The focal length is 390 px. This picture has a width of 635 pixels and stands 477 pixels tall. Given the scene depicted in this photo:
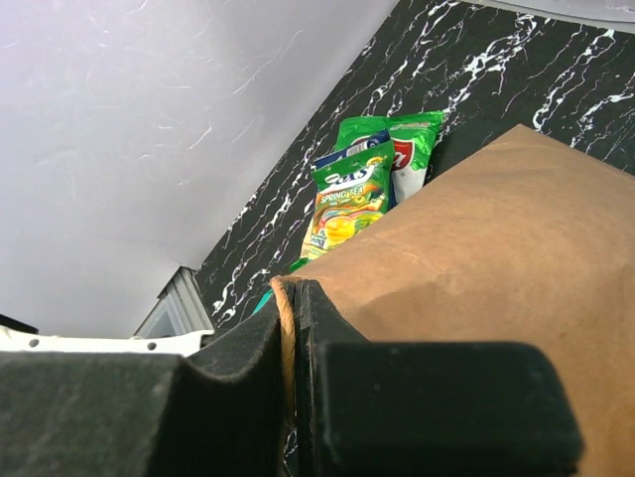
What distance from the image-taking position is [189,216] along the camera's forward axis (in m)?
0.79

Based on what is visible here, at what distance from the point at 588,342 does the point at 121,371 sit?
0.25m

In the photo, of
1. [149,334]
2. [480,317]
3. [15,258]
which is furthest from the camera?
[149,334]

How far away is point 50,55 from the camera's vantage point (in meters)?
0.53

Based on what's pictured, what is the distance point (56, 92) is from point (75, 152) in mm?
94

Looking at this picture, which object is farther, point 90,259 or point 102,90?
point 90,259

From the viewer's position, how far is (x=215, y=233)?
0.82 metres

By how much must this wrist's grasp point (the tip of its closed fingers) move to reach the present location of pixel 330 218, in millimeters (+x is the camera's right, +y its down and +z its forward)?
(25, -49, 373)

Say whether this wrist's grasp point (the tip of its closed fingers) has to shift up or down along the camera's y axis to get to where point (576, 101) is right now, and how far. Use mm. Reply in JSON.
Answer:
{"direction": "up", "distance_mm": 186}

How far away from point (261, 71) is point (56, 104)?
327 millimetres

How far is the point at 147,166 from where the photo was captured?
68.8 centimetres

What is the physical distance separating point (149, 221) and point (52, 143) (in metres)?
0.21

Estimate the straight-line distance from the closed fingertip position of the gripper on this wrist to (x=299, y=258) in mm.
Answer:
501

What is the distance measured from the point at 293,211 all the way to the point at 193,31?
326 millimetres

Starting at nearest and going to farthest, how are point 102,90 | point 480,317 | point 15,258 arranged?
point 480,317 → point 102,90 → point 15,258

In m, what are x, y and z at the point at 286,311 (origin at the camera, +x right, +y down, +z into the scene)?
(-0.010, 0.021, 0.118)

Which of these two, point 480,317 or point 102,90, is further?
point 102,90

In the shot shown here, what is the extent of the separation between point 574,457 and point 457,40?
27.35 inches

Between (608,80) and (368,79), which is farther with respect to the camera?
(368,79)

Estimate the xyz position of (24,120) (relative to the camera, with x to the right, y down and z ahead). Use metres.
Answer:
(-0.428, -0.177, 0.562)

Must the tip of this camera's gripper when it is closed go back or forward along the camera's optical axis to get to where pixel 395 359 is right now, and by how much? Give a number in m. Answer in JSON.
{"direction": "back", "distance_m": 0.115}

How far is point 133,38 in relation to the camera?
1.867 feet

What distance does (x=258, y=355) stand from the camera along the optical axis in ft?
0.25

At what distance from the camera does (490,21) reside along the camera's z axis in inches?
22.85

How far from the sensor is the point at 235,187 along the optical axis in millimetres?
799

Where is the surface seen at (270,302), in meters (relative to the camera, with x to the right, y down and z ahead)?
(-0.014, 0.018, 0.116)

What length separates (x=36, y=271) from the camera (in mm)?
698
